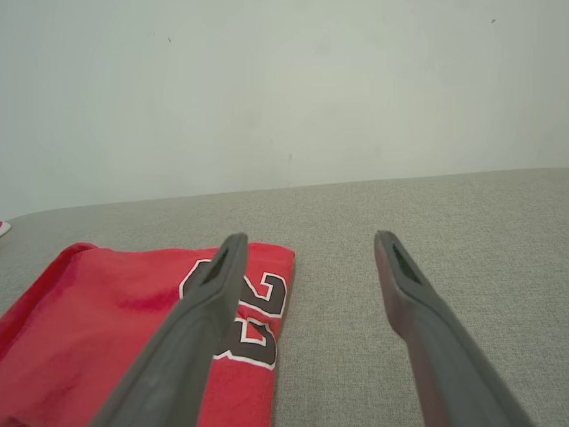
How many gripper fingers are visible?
There are two gripper fingers visible.

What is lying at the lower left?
It is a piece of red fabric that looks like a folded garment.

Please tell me the depth of the folded garment located at (101, 314) as seen from the camera. [inches]
Approx. 9.5 inches

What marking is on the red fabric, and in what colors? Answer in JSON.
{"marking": "large printed characters", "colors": ["black", "white"]}

How far off is the spot at pixel (365, 163) from whoever took this picture? [inches]
Approx. 25.6 inches

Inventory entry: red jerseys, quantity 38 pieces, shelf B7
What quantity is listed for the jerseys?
38 pieces

